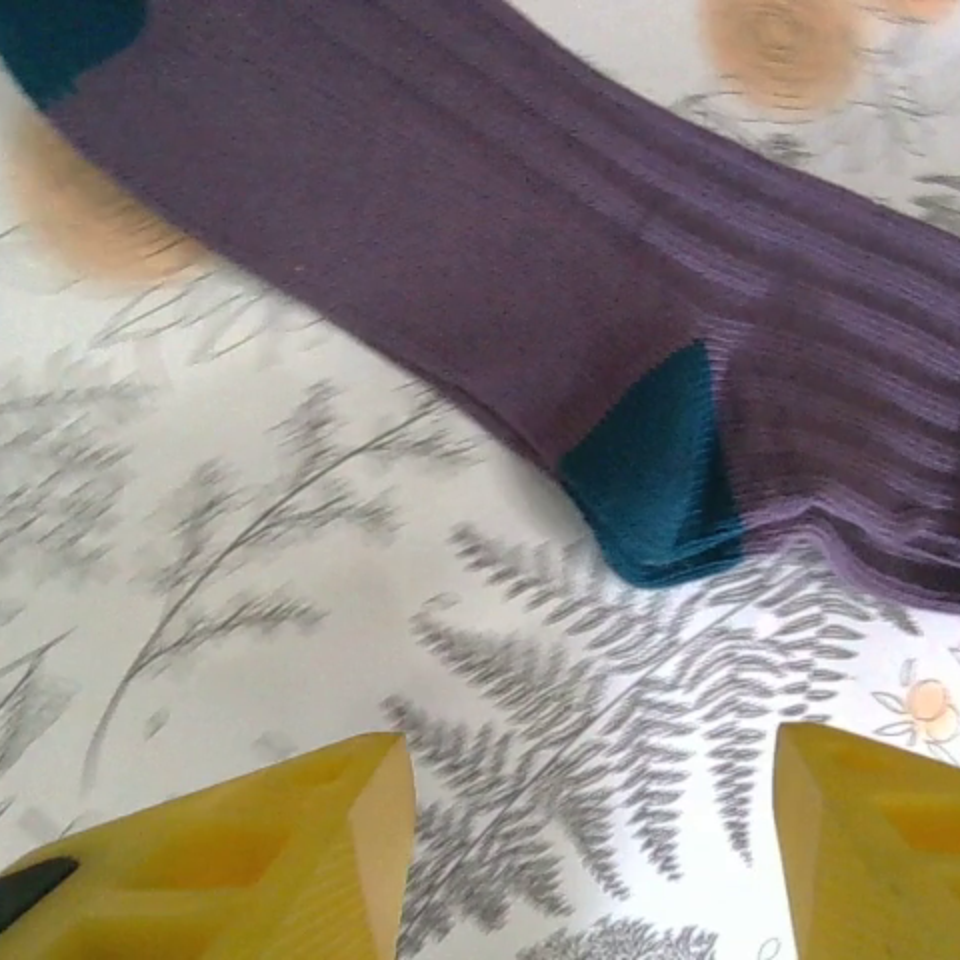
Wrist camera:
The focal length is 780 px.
the purple sock near (527, 221) depth (from camera) - 16.7 cm
TCP lateral offset to the purple sock near (527, 221) - left: 1.2 cm
gripper line to the purple sock near (527, 221), vertical (wrist cam) - up: 4.9 cm
